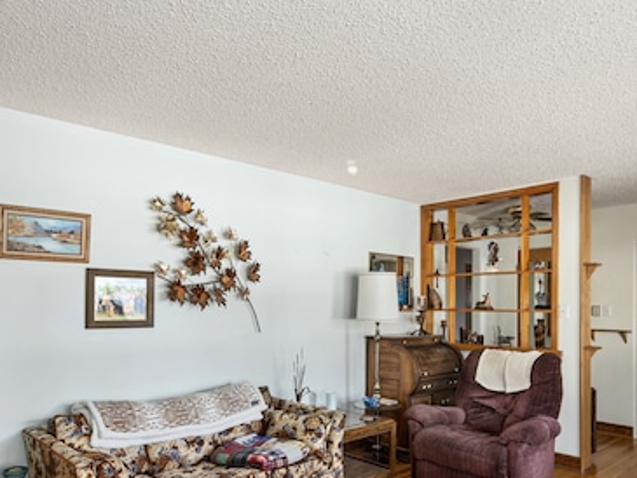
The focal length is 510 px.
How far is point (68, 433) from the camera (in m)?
2.797
